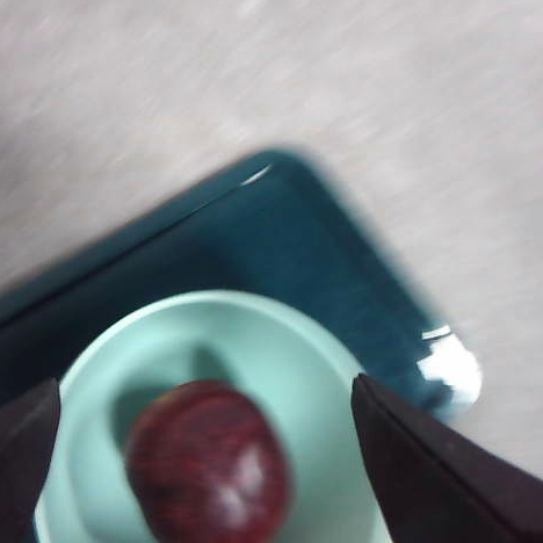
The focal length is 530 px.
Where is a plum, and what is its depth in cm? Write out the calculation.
Pixel: (208, 473)
Edges: (125, 461), (284, 461)
Apparent size = 284 − 125 = 159 px
Real size ≈ 5.7 cm
Distance from the camera = focal length × real size ÷ apparent size = 530 × 5.7 ÷ 159 = 19.0 cm
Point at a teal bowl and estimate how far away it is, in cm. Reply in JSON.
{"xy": [247, 340], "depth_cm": 21.4}
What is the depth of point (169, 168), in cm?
27.3
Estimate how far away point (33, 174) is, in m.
0.255
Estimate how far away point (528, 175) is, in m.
0.329
